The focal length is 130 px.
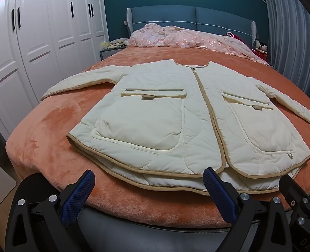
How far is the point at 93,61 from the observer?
154.4 cm

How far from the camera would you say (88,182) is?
91 millimetres

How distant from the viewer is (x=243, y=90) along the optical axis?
332mm

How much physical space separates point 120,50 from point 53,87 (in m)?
1.451

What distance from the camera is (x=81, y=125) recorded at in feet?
0.691

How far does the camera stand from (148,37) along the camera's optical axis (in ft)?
4.109

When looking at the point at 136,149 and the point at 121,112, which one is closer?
the point at 136,149

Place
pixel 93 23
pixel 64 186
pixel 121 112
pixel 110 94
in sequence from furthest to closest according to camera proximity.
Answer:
pixel 93 23 → pixel 110 94 → pixel 121 112 → pixel 64 186

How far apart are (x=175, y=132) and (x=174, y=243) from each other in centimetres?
15.9

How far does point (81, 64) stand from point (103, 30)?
854 mm

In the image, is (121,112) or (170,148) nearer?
(170,148)

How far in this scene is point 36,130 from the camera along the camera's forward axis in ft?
0.783

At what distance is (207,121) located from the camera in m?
0.222

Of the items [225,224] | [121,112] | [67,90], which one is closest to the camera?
[225,224]

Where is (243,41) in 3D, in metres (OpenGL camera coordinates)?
(1.204, 1.137, -1.228)

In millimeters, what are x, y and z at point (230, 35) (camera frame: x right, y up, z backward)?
(1007, 1198, -1246)

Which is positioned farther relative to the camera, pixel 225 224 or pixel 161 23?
pixel 161 23

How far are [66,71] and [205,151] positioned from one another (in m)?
1.501

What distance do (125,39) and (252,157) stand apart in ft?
6.532

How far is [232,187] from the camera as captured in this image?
7.5cm

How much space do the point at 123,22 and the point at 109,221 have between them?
231.5cm

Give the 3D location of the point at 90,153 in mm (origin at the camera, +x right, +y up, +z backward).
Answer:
(-98, -41, -182)

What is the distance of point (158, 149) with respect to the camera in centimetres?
17.5
